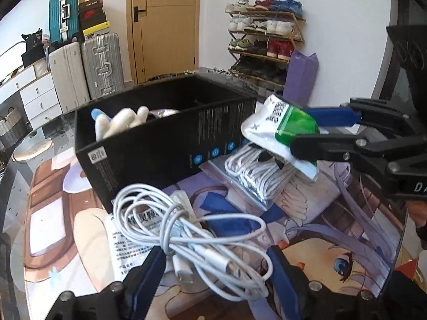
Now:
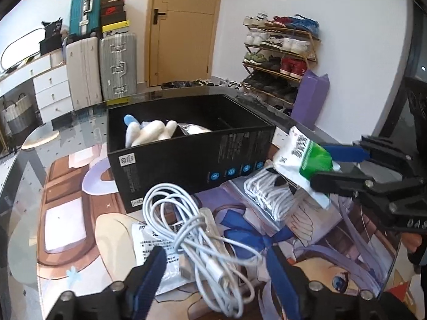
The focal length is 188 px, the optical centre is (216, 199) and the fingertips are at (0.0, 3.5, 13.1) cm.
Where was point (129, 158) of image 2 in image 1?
[99, 153]
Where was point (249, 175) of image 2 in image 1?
[231, 153]
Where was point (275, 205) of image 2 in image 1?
[260, 182]
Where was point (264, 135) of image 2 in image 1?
[244, 107]
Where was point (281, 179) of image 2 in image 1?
[266, 154]
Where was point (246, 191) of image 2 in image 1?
[227, 170]
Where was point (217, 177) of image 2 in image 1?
[200, 160]
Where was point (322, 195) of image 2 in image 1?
[307, 163]
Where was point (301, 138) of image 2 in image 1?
[279, 104]
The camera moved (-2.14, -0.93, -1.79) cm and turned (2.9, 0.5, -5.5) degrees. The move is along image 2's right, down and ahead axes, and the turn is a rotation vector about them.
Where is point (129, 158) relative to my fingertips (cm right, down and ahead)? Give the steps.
In image 1: (99, 153)
Lens distortion: too large to triangulate
Depth by eye ≈ 13.5 cm
Right of the camera ≈ -6.9 cm
Down from the camera ≈ -3.3 cm
From the fingertips = (right, down, depth) − fingertips = (-6.9, -3.3, 13.5) − (0.0, 3.5, 13.1) = (-6.9, -6.8, 0.4) cm
Between the fingers? no
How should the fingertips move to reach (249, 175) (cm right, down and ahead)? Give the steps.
In image 1: (231, 153)
Lens distortion: small
Without the rotation = (231, 153) rotated by (-2.9, -0.5, 5.5) degrees = (233, 165)
Disparity in x = 233 − 249 = -16 px
Pixels from centre = 233 − 216 = 17 px
Depth = (focal length × move right − pixels from centre × move ahead) ÷ disparity = (188 × (-2.14) − 17 × (-1.79)) ÷ (-16) = (-402.32 − (-30.43)) ÷ (-16) = -371.89 ÷ (-16) = 23.2 cm
Right of the camera = (x − centre x) × depth ÷ focal length = (249 − 216) × 23.2 ÷ 188 = 4.1 cm
Down from the camera = (y − centre y) × depth ÷ focal length = (175 − 199) × 23.2 ÷ 188 = -3.0 cm
From the fingertips = (right, down, depth) − fingertips = (4.1, -3.0, 23.2) − (0.0, 3.5, 13.1) = (4.1, -6.5, 10.1) cm
Between the fingers? no
